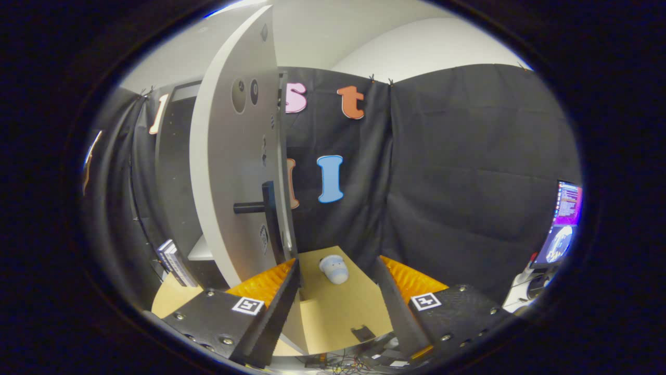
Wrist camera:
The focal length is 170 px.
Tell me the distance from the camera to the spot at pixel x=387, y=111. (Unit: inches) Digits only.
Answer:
41.5
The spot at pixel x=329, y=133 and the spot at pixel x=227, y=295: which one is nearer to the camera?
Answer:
spot at pixel x=227, y=295
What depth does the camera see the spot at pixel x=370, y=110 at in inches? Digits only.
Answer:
40.2
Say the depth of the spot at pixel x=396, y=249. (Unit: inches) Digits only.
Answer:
43.6
